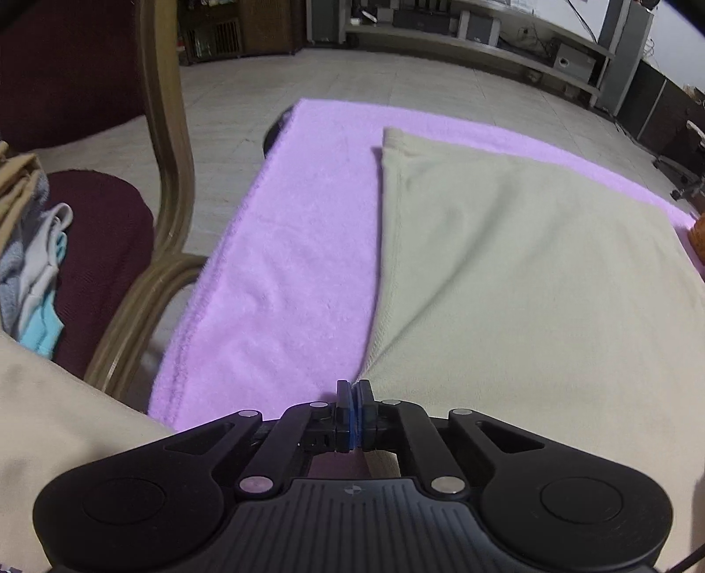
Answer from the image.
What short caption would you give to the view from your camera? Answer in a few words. Gripper over beige fabric on purple cloth
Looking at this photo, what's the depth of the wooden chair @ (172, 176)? 22.2 centimetres.
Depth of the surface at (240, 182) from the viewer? 82.5 centimetres.
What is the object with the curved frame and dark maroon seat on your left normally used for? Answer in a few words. Sitting on
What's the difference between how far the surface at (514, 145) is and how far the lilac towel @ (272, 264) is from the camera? 9.8 centimetres.
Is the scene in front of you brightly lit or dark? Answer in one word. Bright
